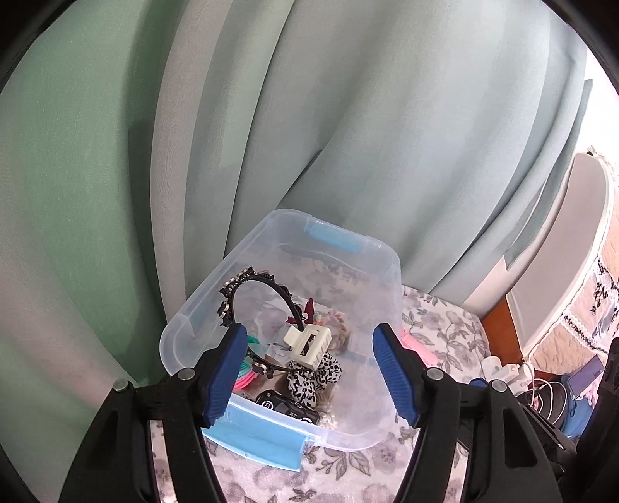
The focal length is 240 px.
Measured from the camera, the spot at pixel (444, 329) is 19.1 inches away.
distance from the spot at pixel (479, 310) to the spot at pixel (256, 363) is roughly 25.7 inches
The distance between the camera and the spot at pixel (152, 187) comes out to 8.0 inches.
